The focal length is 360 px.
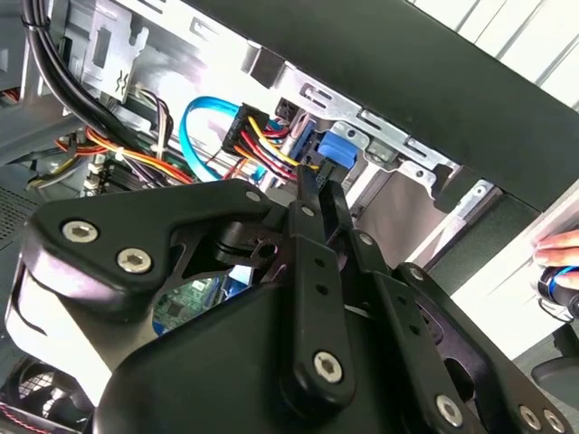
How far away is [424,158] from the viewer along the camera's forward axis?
0.480ft

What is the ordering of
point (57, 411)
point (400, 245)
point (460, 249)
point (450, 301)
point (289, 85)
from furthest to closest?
point (57, 411)
point (400, 245)
point (460, 249)
point (289, 85)
point (450, 301)

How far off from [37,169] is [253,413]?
0.407 metres

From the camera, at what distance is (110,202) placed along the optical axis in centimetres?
8.0

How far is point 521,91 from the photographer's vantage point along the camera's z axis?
0.409 feet

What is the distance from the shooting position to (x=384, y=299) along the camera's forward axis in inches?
3.64

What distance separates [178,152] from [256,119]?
19.9 cm

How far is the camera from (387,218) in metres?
0.285

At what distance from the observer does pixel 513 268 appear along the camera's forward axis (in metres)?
0.368

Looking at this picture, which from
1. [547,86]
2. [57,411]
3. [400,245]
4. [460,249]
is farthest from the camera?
[57,411]

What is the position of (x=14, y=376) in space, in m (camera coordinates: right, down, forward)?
(-0.259, 0.153, 0.335)

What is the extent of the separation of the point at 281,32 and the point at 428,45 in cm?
5.1

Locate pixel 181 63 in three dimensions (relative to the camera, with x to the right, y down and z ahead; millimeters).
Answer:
(-92, -129, 304)

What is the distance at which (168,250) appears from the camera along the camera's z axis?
0.254ft

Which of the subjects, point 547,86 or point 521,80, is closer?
point 521,80

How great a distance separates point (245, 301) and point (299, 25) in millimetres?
96

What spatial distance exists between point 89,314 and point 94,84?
25.0cm

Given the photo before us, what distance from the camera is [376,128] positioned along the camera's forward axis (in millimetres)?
141

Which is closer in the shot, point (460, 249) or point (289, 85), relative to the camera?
point (289, 85)

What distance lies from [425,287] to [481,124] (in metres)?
0.065

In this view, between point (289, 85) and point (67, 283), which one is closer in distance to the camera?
point (67, 283)

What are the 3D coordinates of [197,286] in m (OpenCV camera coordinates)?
(-0.105, 0.082, 0.412)

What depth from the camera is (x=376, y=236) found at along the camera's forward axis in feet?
0.952
